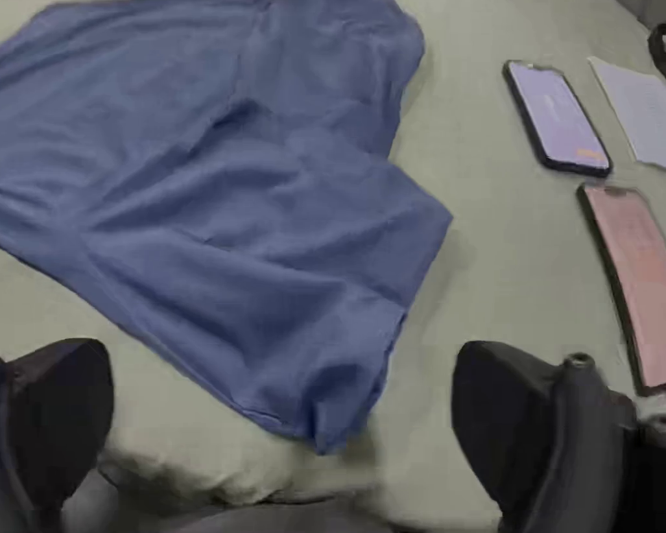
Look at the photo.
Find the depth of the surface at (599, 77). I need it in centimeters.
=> Estimated at 35 cm.
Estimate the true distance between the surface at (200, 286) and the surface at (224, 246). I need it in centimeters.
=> That's roughly 3 cm.
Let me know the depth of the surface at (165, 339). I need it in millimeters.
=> Around 168 mm.
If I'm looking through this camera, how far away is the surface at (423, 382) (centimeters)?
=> It's about 17 cm away.
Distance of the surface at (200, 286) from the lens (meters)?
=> The surface at (200, 286) sits about 0.17 m away.
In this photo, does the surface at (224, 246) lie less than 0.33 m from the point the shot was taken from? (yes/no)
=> Yes
